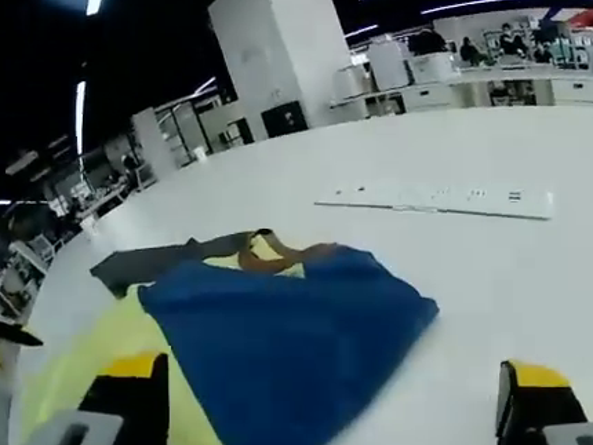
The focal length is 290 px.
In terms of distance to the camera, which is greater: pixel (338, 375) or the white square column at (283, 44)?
white square column at (283, 44)
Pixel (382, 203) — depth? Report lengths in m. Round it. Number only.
0.33
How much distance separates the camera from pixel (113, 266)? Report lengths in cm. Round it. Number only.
48
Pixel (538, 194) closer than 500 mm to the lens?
yes
